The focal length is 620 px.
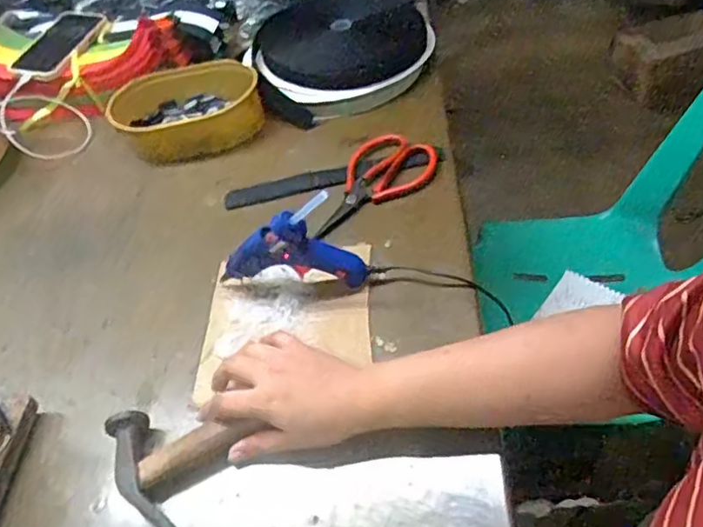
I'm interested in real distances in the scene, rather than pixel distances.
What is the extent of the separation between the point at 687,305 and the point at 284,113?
583 millimetres

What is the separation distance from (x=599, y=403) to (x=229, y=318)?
34.3cm

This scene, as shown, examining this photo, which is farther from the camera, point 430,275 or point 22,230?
point 22,230

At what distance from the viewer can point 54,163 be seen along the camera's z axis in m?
0.835

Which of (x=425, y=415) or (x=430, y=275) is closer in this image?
(x=425, y=415)

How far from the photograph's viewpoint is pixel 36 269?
28.14 inches

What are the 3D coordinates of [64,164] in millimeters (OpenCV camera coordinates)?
(-368, -127, 832)

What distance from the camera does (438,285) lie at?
59.1cm

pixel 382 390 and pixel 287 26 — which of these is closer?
pixel 382 390

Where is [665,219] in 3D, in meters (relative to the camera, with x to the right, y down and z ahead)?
(0.480, -0.067, 0.914)

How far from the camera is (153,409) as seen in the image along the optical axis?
557mm

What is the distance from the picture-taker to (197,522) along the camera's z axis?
0.481 m

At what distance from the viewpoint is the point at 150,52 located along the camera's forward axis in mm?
831

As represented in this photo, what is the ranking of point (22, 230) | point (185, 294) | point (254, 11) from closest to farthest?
point (185, 294)
point (22, 230)
point (254, 11)

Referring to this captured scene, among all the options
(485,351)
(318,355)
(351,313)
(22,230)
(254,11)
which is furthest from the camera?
(254,11)

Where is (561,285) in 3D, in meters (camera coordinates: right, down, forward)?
(0.316, 0.033, 0.911)

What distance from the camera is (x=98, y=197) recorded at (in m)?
0.786

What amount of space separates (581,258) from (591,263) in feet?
0.053

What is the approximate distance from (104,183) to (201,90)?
0.176m

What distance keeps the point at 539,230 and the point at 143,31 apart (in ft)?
2.092

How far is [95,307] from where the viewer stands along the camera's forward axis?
0.661m

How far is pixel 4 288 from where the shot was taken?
0.696 meters

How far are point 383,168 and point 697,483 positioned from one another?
0.496 metres
